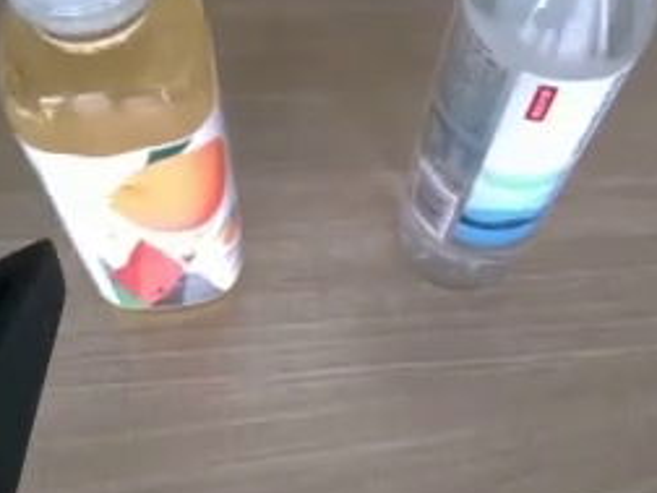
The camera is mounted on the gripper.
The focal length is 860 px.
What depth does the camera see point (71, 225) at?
The depth is 286 millimeters.
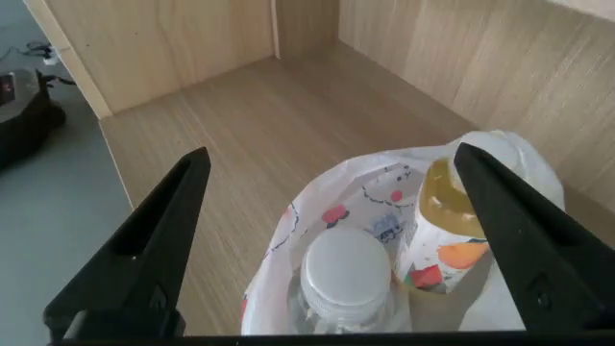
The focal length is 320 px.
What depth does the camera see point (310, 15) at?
The depth is 578 millimeters.
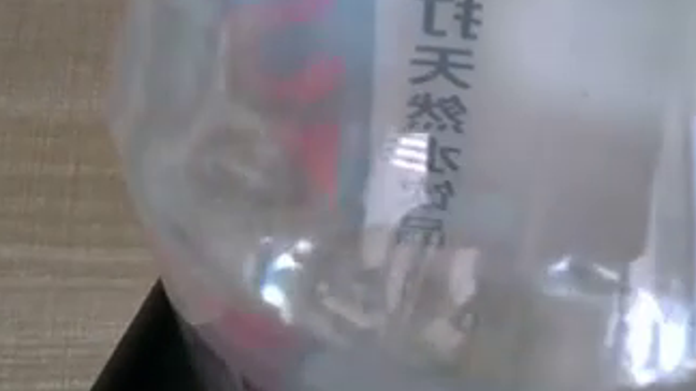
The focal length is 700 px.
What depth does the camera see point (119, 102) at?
The depth is 231 millimeters.
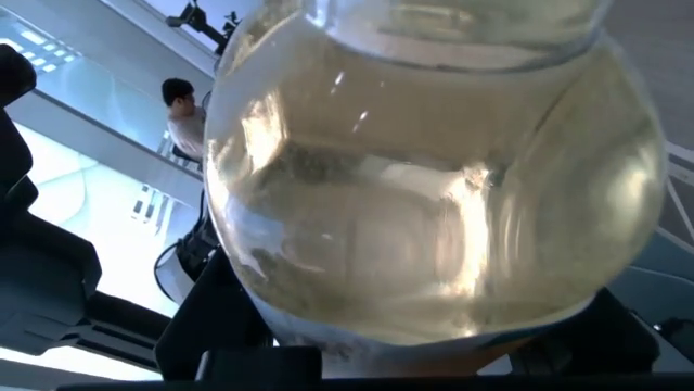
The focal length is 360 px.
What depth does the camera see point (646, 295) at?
The depth is 942 millimeters.
